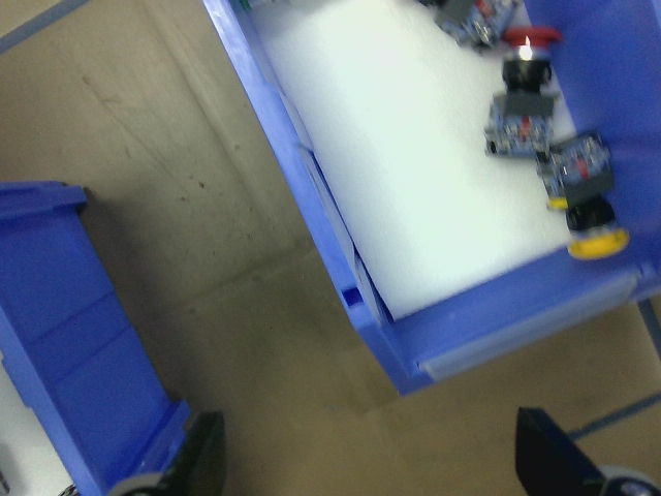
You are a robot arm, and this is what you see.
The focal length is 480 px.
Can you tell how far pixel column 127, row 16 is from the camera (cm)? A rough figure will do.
35 cm
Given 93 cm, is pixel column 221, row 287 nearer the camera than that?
Yes
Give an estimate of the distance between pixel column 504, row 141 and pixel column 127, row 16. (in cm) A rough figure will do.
28 cm
